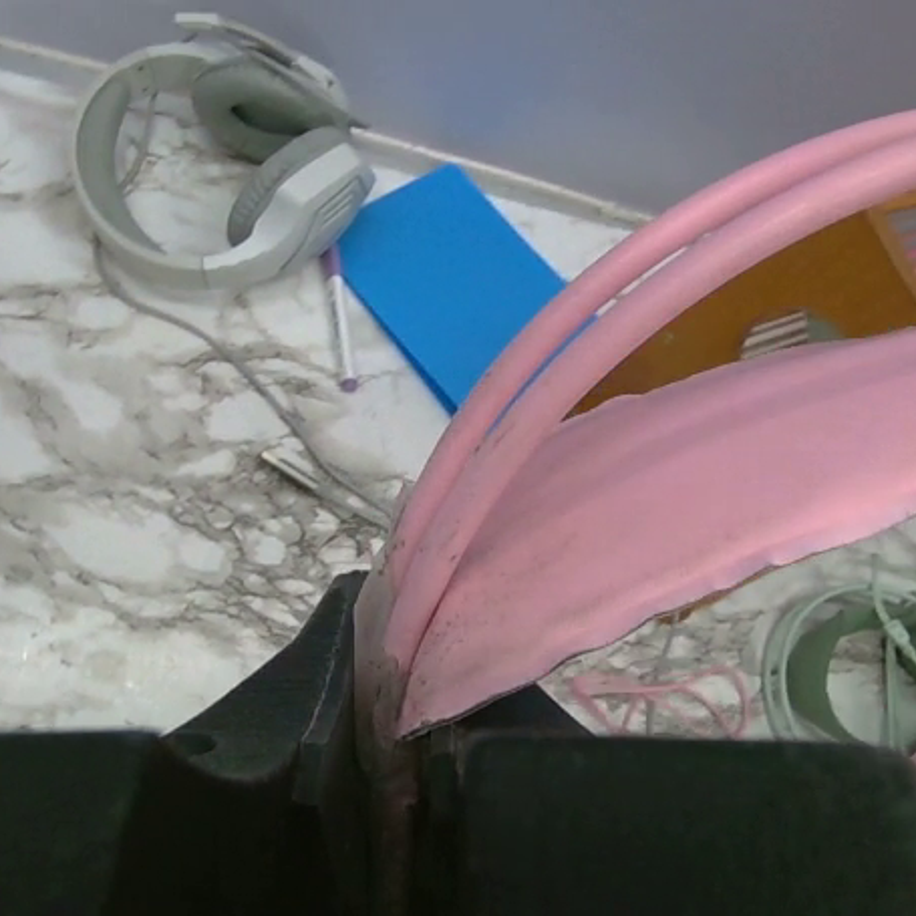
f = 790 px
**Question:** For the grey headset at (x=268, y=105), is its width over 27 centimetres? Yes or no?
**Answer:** No.

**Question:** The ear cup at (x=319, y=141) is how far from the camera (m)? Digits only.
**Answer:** 0.541

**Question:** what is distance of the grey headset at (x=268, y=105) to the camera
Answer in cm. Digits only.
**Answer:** 56.5

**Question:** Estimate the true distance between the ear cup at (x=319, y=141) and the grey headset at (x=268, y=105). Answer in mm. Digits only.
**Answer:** 60

